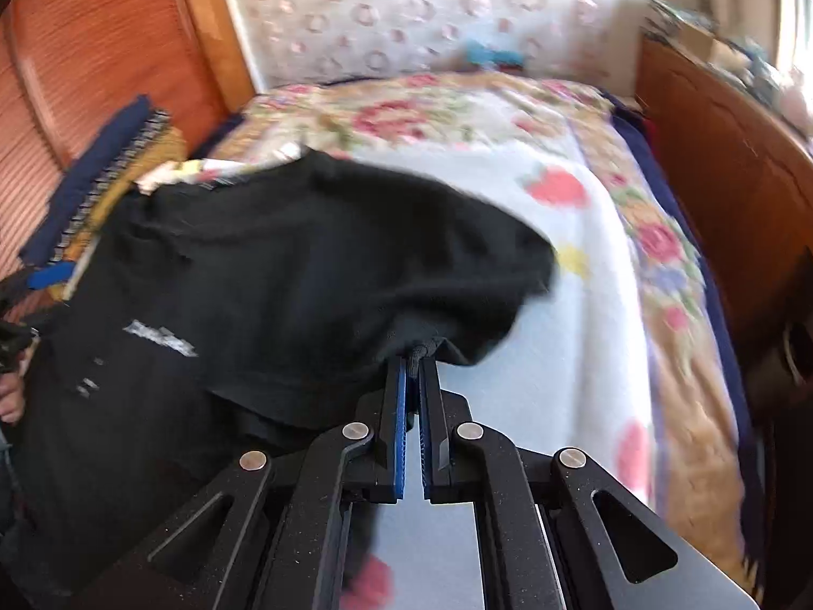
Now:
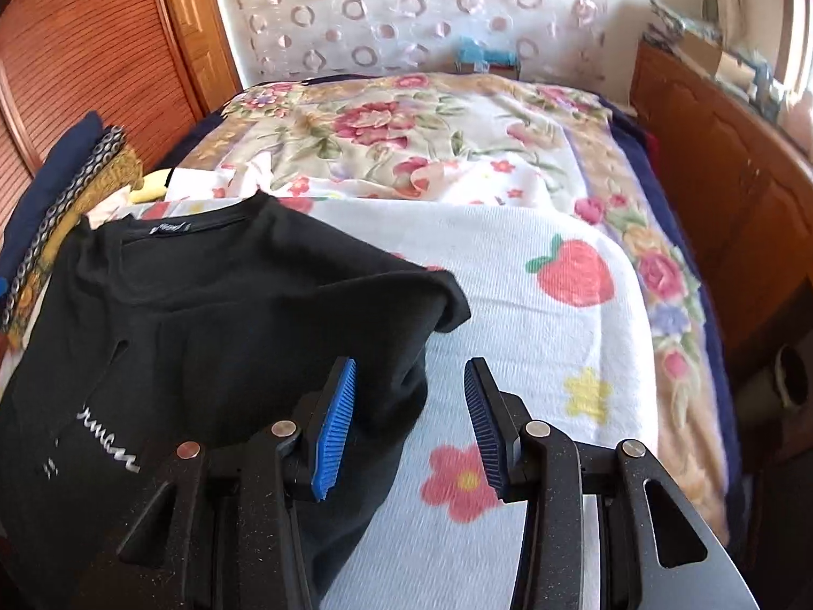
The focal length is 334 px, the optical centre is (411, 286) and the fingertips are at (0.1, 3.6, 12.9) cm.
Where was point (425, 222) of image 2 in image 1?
[440, 162]
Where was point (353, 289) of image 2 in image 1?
[397, 213]
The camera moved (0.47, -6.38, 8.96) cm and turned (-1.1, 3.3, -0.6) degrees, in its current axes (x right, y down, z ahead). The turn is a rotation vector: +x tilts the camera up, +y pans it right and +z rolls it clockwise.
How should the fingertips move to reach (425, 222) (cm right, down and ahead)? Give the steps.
In image 1: (440, 162)
Lens distortion: too large to triangulate
Estimated depth ≈ 21.7 cm
Right of the camera = (x − centre x) × depth / focal length = (425 − 411) × 21.7 / 334 = 0.9 cm
Down from the camera = (y − centre y) × depth / focal length = (222 − 286) × 21.7 / 334 = -4.2 cm
From the fingertips = (right, down, depth) − fingertips = (0.9, -4.2, 21.7) − (0.1, 3.6, 12.9) = (0.8, -7.8, 8.8) cm
Would closing now pinch that exact spot? no
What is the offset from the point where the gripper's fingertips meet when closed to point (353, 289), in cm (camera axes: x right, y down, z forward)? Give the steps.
In image 1: (397, 213)
Lens distortion: small
With the camera's turn undone = (397, 213) rotated by (1.1, -3.3, 0.6) degrees = (378, 206)
Disparity in y = 206 − 289 = -83 px
Pixels from centre = 206 − 286 = -80 px
Depth = (focal length × move down − pixels from centre × move ahead) / disparity = (334 × (-6.38) − (-80) × 8.96) / (-83) = (-2130.92 − (-716.8)) / (-83) = -1414.12 / (-83) = 17.0 cm
Right of the camera = (x − centre x) × depth / focal length = (353 − 411) × 17.0 / 334 = -3.0 cm
Down from the camera = (y − centre y) × depth / focal length = (289 − 286) × 17.0 / 334 = 0.2 cm
From the fingertips = (right, down, depth) − fingertips = (-3.0, 0.2, 17.0) − (0.1, 3.6, 12.9) = (-3.1, -3.4, 4.1) cm
Would closing now pinch that exact spot? no
